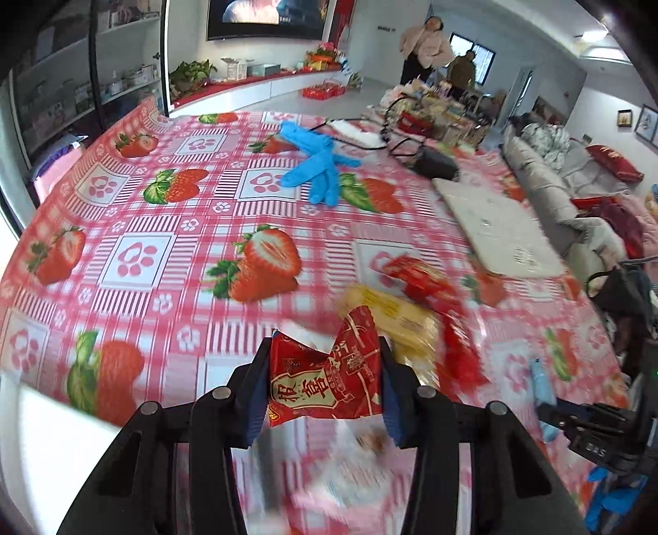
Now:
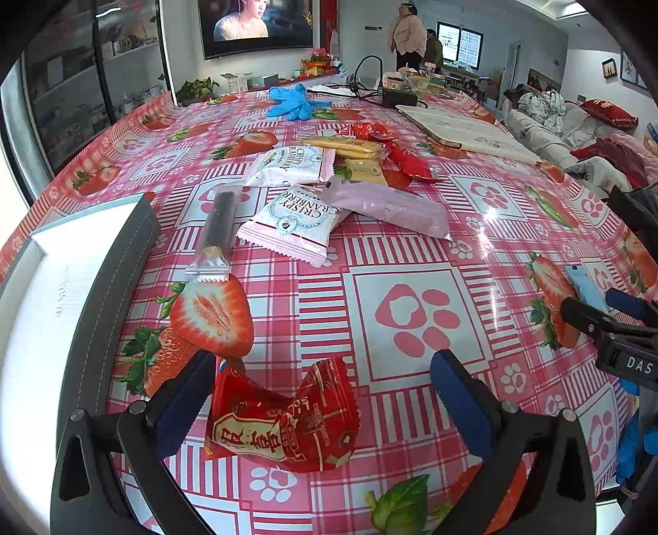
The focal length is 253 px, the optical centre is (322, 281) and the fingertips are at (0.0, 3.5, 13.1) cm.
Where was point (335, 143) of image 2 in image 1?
[393, 327]
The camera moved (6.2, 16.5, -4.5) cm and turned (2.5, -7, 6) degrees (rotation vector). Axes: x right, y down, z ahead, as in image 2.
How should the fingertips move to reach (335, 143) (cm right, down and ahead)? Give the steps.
Match in image 1: (393, 327)
Lens distortion: too large to triangulate
Depth by eye ≈ 21.6 cm
Right of the camera ≈ 1.2 cm
Down from the camera ≈ -13.2 cm
Offset = (right, down, depth) − fingertips = (1.2, -13.2, 21.6) − (0.0, 3.5, 13.1) = (1.2, -16.7, 8.5) cm
Between the fingers? no
